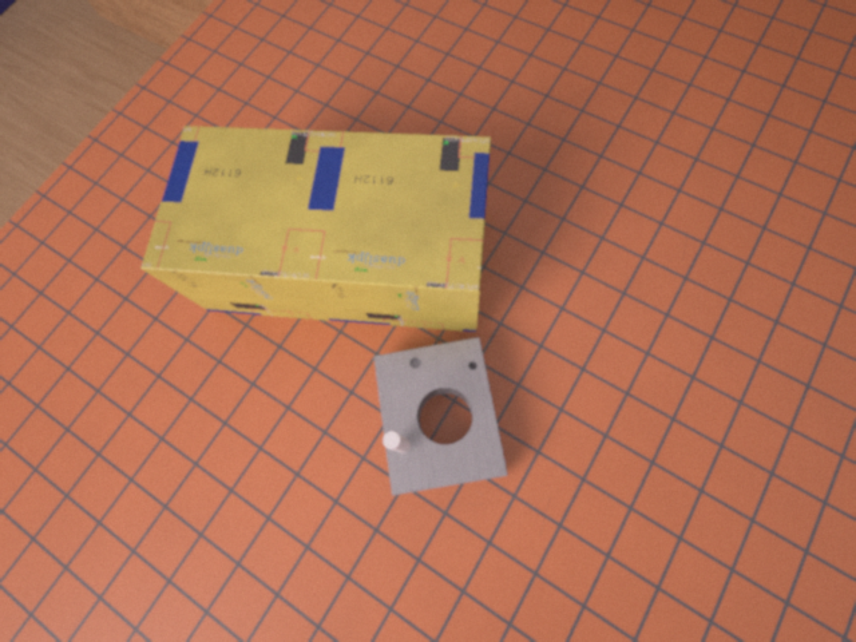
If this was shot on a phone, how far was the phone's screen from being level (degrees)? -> roughly 18°
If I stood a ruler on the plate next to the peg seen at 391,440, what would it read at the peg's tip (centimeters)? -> roughly 5.8 centimeters
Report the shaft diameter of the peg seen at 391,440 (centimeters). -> roughly 1.0 centimeters
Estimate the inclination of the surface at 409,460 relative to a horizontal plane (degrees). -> roughly 0°
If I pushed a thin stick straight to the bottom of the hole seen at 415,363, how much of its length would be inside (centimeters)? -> roughly 0.6 centimeters
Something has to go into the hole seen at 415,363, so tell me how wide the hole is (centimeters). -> roughly 0.9 centimeters
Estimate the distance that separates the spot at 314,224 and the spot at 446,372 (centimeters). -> roughly 14.1 centimeters
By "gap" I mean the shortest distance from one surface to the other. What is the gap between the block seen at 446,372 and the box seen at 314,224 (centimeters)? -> roughly 1.2 centimeters
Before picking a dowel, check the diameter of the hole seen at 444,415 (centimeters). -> roughly 4.1 centimeters
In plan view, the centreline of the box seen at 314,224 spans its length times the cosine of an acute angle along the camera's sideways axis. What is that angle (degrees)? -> roughly 6°
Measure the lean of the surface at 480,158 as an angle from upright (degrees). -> roughly 89°
